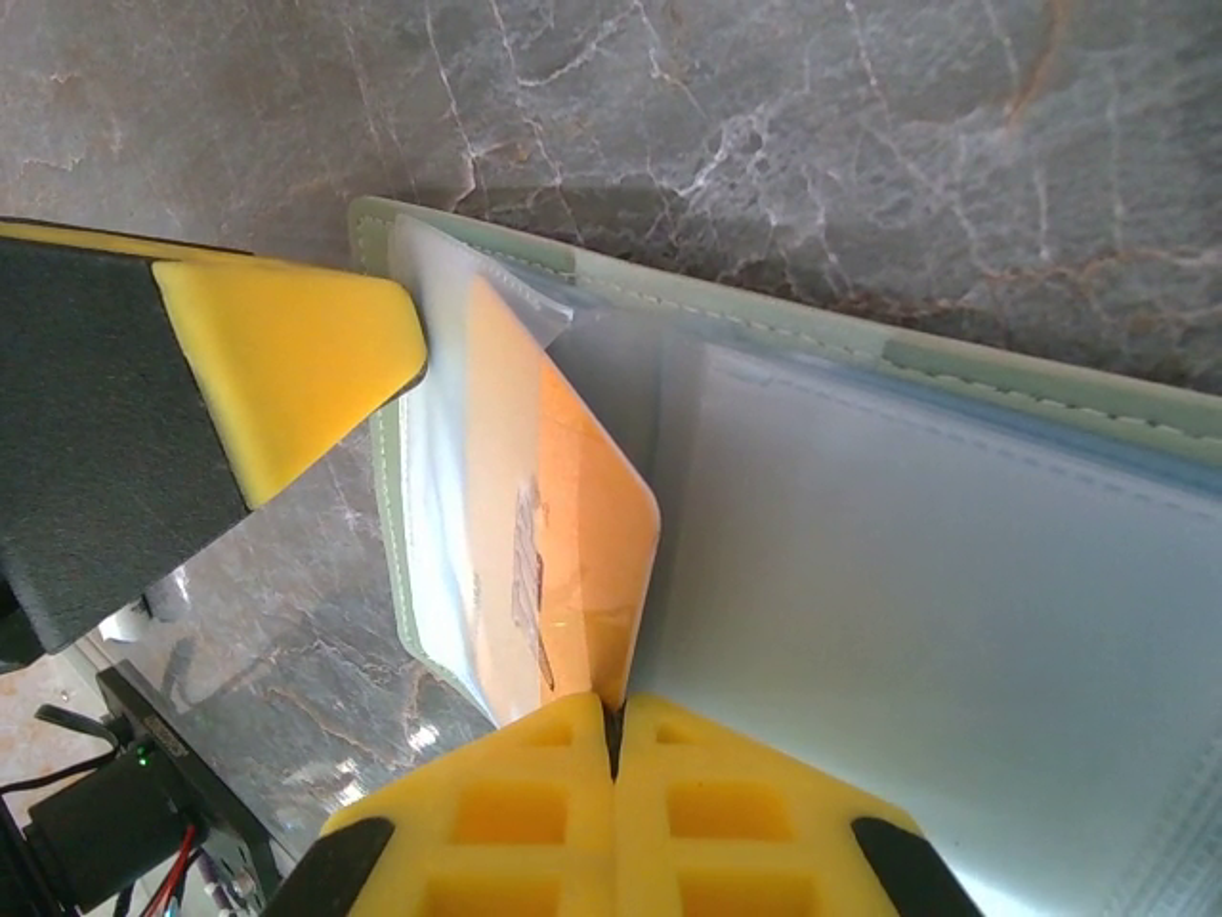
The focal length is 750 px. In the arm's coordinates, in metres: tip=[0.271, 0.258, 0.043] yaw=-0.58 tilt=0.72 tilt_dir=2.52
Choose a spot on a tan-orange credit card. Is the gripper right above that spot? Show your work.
Tan-orange credit card: at (583, 518)
Spot straight below the gripper: (716, 651)
Gap right in the image ≈ -0.016 m
Gap up in the image ≈ 0.021 m
Image right, in the arm's axes = (cos(yaw), sin(yaw)) = (cos(-0.58), sin(-0.58)) = (0.836, -0.548)
Image up, in the arm's axes = (-sin(yaw), cos(yaw)) = (0.548, 0.836)
Move = gap right × image right + gap up × image up = -0.016 × (0.836, -0.548) + 0.021 × (0.548, 0.836) = (-0.002, 0.026) m
Goal = tip + move = (0.271, 0.258) + (-0.002, 0.026) = (0.269, 0.284) m
Distance to move = √((-0.002)² + 0.026²) = 0.026 m
Lined up (within 0.02 m)? 0.026 ≥ 0.02, so no
